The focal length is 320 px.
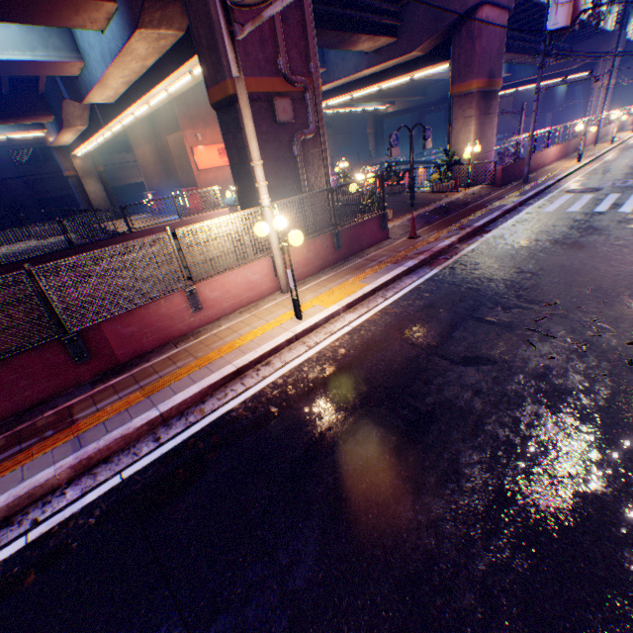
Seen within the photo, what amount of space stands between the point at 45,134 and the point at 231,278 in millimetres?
29524

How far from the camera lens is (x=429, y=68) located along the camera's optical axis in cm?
1795

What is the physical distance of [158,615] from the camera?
2.80 m

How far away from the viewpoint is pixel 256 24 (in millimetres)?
5414

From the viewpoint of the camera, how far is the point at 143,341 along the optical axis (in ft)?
21.3

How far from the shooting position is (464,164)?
17.1 meters

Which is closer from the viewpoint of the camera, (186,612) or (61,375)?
(186,612)

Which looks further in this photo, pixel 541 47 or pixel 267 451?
pixel 541 47

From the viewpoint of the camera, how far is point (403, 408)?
4.49 metres

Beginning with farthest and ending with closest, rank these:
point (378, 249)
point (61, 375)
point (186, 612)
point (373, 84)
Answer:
point (373, 84) > point (378, 249) > point (61, 375) > point (186, 612)

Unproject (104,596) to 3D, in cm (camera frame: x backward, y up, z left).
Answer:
(-299, -265, 201)

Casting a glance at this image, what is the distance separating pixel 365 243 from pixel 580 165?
18.3m

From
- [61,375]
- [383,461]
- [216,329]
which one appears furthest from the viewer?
[216,329]

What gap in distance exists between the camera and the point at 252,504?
3572 millimetres

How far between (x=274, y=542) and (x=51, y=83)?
84.6 ft

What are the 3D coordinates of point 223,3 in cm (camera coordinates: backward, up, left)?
(-564, 558, 167)

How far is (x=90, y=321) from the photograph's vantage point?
5.64m

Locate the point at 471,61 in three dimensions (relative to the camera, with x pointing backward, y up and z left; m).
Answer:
(-15.51, 12.48, -7.58)

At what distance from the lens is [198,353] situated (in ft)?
20.8

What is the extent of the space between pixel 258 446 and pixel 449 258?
7824mm

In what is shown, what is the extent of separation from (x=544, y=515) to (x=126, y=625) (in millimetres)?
3937

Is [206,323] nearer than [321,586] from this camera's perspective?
No

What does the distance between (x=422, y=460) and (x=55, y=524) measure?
14.4ft
